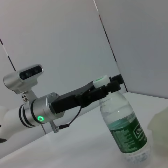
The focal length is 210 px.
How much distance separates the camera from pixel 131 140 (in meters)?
0.429

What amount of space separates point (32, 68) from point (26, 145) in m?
0.430

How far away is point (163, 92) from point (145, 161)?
0.336m

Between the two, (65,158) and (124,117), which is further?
(65,158)

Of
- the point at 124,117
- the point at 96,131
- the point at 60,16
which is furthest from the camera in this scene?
the point at 60,16

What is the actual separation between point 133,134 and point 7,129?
294 mm

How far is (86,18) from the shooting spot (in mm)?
884

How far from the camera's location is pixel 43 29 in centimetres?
83.2

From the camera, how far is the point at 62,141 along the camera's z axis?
0.723 meters

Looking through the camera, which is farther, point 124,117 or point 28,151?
point 28,151

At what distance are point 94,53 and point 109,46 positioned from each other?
79mm

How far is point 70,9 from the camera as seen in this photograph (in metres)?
0.859

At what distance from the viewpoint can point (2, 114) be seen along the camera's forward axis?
0.526 meters

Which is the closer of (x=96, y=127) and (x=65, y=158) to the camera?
(x=65, y=158)

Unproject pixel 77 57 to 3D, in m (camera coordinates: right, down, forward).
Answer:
(-0.026, -0.112, 0.887)

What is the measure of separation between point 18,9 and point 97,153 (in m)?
0.586

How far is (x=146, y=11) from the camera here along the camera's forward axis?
635mm

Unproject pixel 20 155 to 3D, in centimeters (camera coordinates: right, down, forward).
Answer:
(-22.5, 25.1, 75.8)

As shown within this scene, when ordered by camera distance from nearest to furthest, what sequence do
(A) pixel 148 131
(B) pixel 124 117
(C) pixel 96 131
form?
(B) pixel 124 117 → (A) pixel 148 131 → (C) pixel 96 131

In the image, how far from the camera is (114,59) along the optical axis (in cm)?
94.4

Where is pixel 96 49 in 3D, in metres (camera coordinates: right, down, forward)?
(0.052, -0.148, 0.910)

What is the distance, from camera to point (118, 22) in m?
0.791

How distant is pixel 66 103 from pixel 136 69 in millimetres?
451
